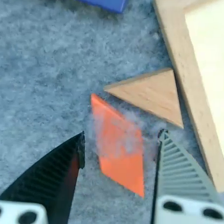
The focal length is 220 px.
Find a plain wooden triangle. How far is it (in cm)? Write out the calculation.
Position in the image: (152, 93)
Edge pixels: (142, 109), (161, 69)
Apparent span = sqrt((161 - 142)^2 + (109 - 69)^2) = 44 px
Physical span ≈ 2.1 cm
Depth = focal length * physical span / apparent span = 220 * 2.1 / 44 = 10.5 cm
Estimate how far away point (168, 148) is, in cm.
10.5
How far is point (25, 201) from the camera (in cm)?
8.0
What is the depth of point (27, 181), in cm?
9.0
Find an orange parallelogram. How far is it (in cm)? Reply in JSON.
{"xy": [118, 144], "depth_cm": 11.6}
